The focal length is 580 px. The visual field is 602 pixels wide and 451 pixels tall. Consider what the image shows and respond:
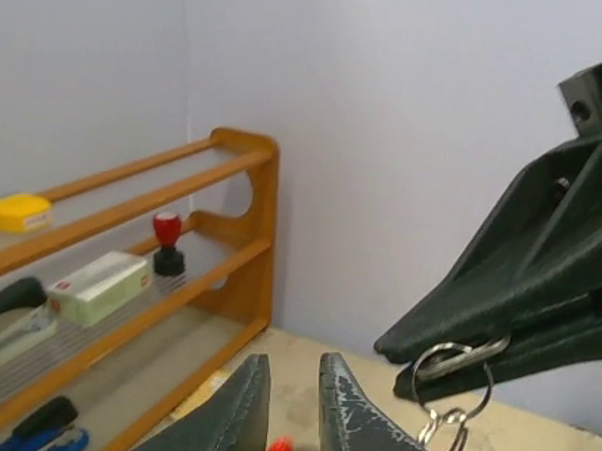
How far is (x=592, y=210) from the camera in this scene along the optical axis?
5.54 inches

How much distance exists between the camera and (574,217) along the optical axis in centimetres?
13.8

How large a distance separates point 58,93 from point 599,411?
2.694 feet

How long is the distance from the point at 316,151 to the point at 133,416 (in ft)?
1.43

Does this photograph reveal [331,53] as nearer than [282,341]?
Yes

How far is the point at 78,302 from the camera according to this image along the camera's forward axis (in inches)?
23.96

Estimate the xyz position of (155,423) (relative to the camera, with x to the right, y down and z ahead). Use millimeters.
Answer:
(-177, 241, 688)

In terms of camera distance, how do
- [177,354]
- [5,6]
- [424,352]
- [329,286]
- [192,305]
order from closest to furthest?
[424,352]
[5,6]
[177,354]
[329,286]
[192,305]

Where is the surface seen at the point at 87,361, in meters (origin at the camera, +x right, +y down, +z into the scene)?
(-0.208, 0.133, 0.558)

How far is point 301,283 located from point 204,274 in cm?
22.6

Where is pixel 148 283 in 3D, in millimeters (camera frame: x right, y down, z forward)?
(-185, 72, 703)

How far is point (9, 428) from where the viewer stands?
60.6 cm

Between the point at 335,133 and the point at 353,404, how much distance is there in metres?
0.73

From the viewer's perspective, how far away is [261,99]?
856 millimetres

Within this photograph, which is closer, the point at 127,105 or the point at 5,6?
the point at 5,6

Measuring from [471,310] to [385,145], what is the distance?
2.203 ft

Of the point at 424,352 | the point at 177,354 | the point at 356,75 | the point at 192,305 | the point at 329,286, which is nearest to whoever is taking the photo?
the point at 424,352

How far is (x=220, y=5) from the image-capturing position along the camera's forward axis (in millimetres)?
842

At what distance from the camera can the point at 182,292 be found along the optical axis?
0.70 metres

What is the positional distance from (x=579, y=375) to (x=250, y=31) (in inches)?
26.12

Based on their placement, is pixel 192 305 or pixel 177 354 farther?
pixel 192 305

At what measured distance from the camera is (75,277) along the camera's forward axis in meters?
0.64

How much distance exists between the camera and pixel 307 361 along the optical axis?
840 mm
